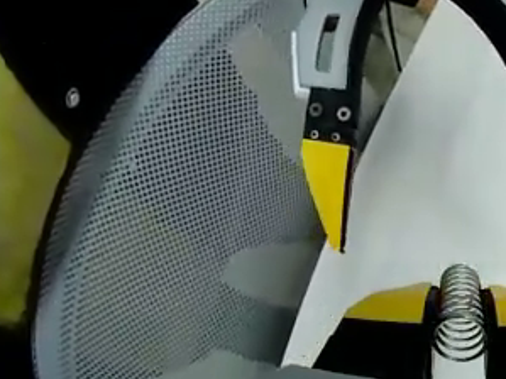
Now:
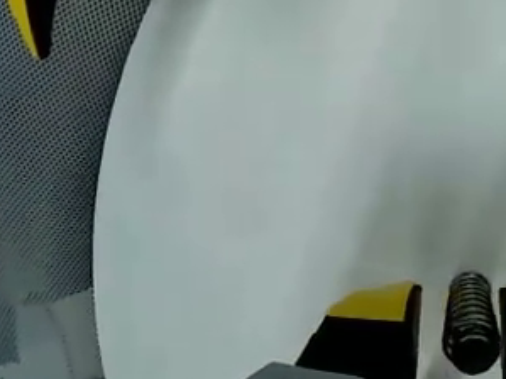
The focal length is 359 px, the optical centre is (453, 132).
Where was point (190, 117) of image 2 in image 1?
[435, 242]
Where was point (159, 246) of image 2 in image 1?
hidden
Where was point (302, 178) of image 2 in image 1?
out of view
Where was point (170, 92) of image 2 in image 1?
[410, 225]
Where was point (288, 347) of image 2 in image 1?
out of view
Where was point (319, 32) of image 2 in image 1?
out of view
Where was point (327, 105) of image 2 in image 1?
out of view
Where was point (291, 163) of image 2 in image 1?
out of view
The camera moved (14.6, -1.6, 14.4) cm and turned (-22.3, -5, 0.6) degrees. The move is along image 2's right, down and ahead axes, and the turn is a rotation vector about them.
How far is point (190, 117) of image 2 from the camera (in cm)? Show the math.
In image 1: (435, 242)
Lens distortion: too large to triangulate
Estimated depth ≈ 14.8 cm
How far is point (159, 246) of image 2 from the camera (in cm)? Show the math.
In image 1: hidden, so can't triangulate
Estimated depth ≈ 13.9 cm
